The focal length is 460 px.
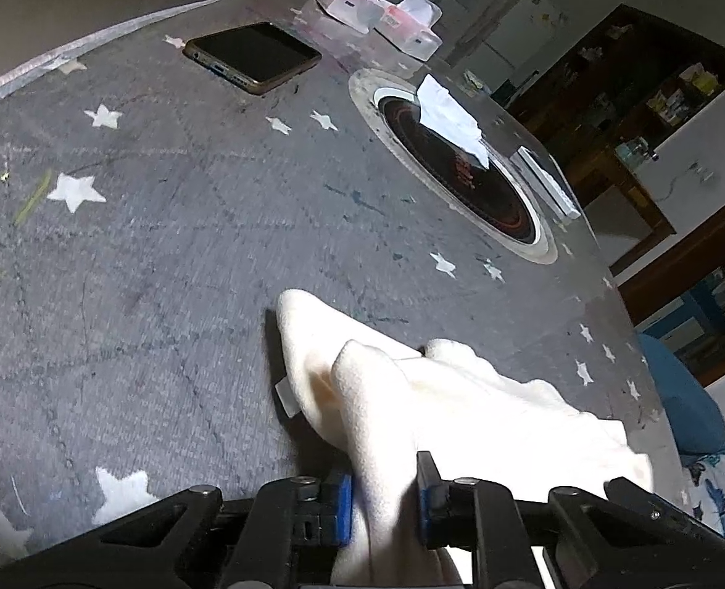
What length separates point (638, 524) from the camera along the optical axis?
0.227 ft

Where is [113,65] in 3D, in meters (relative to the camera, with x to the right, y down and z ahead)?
(-0.158, -0.151, 0.236)

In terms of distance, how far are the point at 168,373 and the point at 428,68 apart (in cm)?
78.2

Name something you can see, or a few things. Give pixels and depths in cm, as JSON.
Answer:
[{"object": "grey star-patterned table", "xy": [135, 237], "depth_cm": 17.3}, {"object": "phone", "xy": [252, 58], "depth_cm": 33.0}, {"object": "cream garment", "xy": [443, 404], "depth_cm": 19.7}]

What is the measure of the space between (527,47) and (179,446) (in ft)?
15.45

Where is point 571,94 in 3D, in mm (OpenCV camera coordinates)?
(1983, -2020, 3857)

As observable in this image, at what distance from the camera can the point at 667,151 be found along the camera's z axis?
2.43 meters

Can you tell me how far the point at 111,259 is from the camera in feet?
0.52

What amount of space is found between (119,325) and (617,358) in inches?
18.82

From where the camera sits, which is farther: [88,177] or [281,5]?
[281,5]

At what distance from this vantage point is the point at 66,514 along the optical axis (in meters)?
0.10

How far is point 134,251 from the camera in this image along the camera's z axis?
0.17 meters

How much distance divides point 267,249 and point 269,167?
7.0cm

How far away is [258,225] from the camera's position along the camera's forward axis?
0.731 feet

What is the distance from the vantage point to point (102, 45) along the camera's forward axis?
0.801 ft

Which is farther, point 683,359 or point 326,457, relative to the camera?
point 683,359

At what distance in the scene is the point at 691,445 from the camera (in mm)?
1220
